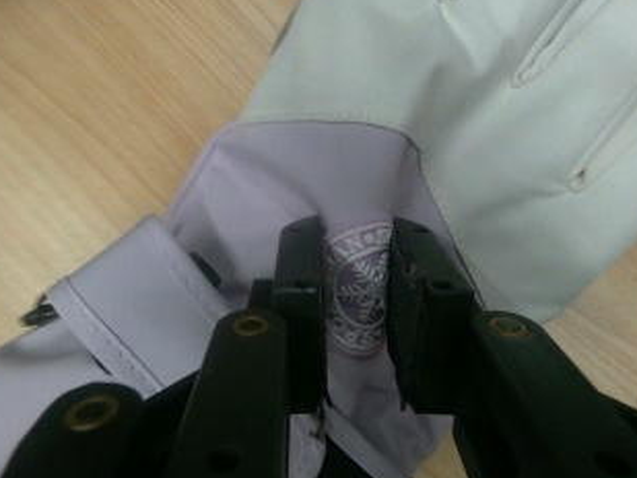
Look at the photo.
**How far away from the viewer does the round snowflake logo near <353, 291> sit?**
4.1 inches

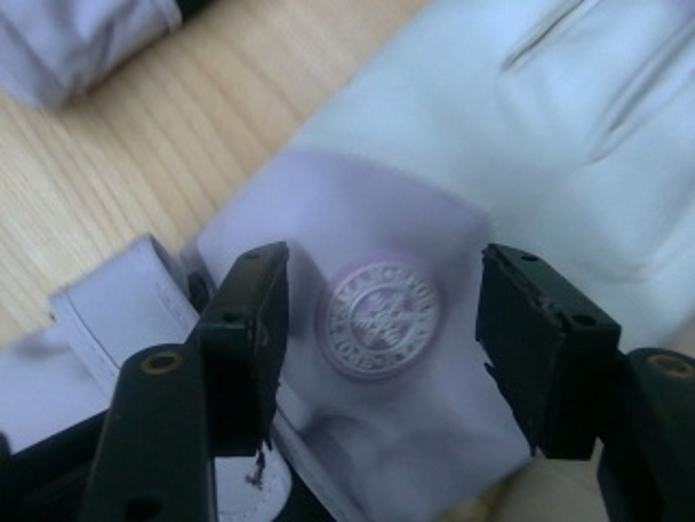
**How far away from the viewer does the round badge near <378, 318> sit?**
4.8 inches

